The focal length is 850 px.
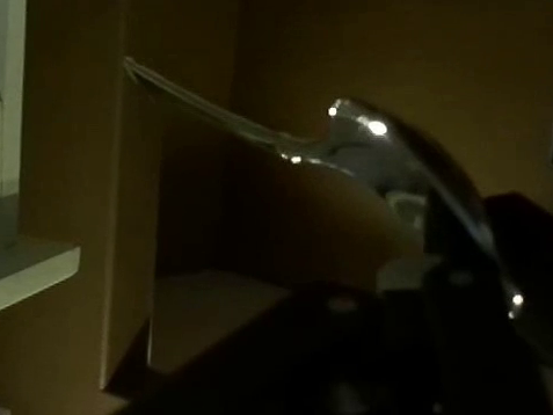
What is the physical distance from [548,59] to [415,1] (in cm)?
58.1

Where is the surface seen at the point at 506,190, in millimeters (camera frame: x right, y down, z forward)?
(909, -67, 3315)

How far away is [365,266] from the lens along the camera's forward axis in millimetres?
3734

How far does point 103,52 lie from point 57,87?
15.5 cm

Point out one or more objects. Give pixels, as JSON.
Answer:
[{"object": "silver spoon", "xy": [378, 161]}]

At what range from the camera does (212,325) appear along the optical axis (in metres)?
3.444

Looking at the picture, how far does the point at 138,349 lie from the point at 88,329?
0.305 m

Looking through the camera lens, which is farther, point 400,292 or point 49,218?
point 49,218

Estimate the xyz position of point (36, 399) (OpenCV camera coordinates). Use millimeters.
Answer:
(-611, 487, 2279)

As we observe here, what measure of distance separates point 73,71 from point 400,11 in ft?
5.856

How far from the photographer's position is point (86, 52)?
75.97 inches

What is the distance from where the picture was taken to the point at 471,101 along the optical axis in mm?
3323

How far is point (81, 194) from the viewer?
2040 millimetres

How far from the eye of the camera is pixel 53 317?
7.169 ft

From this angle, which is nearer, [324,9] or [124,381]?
[124,381]

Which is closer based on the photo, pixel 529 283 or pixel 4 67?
pixel 529 283

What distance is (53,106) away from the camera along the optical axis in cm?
200.2

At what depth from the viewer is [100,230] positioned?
6.734 ft
